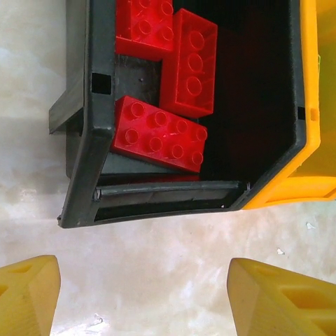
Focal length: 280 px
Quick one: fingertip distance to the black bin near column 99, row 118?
0.054 m
